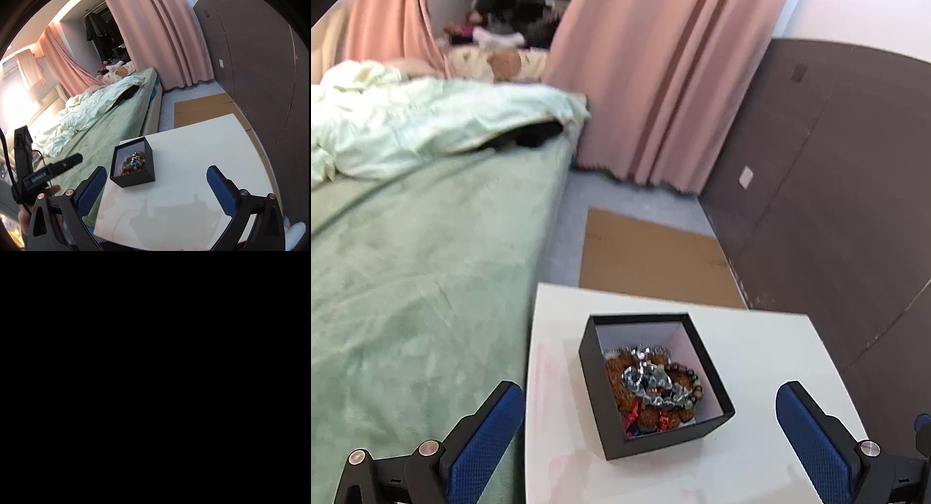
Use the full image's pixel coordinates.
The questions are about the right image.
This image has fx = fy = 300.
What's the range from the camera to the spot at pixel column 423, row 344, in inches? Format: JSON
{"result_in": 9.5}

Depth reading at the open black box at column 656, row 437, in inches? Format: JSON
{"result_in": 7.3}

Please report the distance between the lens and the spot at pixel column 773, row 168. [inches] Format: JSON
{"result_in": 45.5}

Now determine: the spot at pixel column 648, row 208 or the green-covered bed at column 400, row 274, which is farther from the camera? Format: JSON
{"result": "spot at pixel column 648, row 208"}

